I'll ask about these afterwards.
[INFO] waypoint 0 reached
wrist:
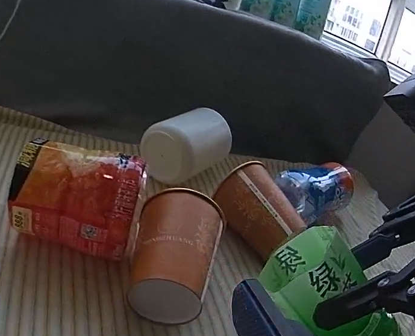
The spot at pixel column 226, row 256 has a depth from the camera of 33.8 centimetres.
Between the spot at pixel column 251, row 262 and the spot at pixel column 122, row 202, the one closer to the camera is the spot at pixel column 122, row 202.
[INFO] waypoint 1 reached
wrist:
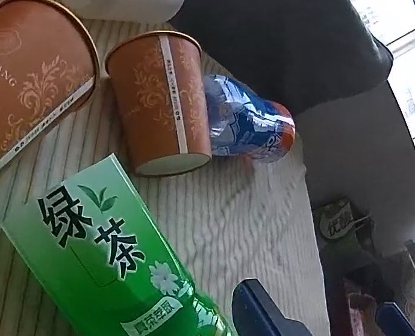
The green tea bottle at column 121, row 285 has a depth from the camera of 13.1 centimetres.
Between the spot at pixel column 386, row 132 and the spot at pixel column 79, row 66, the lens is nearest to the spot at pixel column 79, row 66.
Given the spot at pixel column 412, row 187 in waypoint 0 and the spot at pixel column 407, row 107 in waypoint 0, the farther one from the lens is the spot at pixel column 412, row 187 in waypoint 0.
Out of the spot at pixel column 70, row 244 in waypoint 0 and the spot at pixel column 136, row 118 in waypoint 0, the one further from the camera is the spot at pixel column 136, row 118 in waypoint 0.
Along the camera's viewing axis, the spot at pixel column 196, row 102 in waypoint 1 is 23.5 centimetres out.
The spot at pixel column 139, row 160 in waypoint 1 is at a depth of 22.6 centimetres.
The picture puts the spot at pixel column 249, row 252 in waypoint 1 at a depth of 31.7 centimetres.
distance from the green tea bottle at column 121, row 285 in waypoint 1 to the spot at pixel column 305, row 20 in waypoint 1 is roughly 43.0 centimetres
